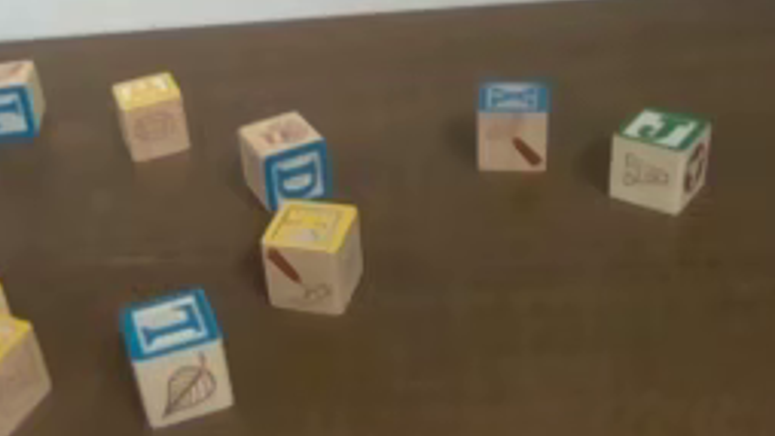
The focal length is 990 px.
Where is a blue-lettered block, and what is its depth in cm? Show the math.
Pixel: (10, 102)
Endpoints: (7, 62), (7, 138)
Span in pixels = 138 − 62 = 76 px
Real span ≈ 4.2 cm
Distance from the camera = focal length × real span ÷ span in pixels = 990 × 4.2 ÷ 76 = 54.7 cm
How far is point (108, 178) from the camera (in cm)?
49.1
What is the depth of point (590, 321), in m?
0.362
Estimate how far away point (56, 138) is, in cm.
53.7
